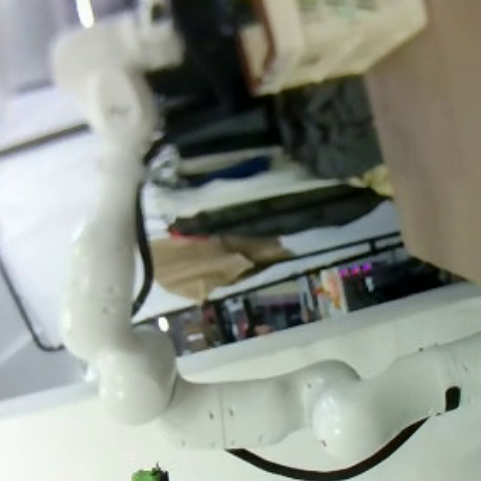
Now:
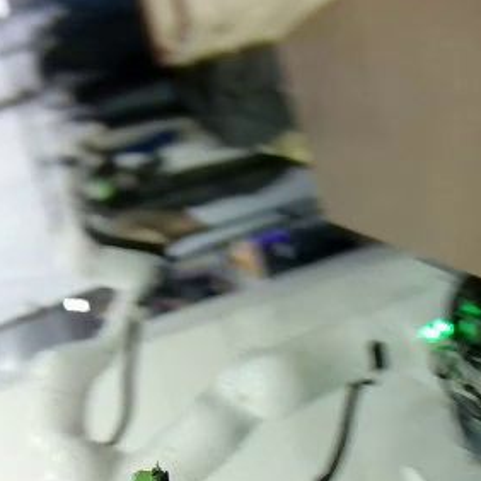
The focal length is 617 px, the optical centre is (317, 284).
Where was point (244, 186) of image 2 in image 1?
[333, 218]
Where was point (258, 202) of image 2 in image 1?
[346, 233]
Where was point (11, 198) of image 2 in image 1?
hidden
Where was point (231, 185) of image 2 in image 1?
[319, 214]
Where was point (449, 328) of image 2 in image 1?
out of view
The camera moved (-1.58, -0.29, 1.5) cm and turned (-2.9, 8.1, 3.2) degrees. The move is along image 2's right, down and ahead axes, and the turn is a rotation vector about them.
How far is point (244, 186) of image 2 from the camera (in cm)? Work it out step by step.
Same point in image 1: (333, 218)
Lens distortion: small
With the camera's turn undone = (333, 218) rotated by (2.9, -8.1, -3.2) degrees = (241, 187)
Shift in x = 241 - 244 = -3 px, too small to triangulate
Estimated depth ≈ 198.7 cm
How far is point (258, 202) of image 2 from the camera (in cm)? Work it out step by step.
Same point in image 1: (346, 233)
Lens distortion: small
With the camera's turn undone = (346, 233) rotated by (2.9, -8.1, -3.2) degrees = (255, 202)
Shift in x = 255 - 258 = -3 px, too small to triangulate
Estimated depth ≈ 221.0 cm
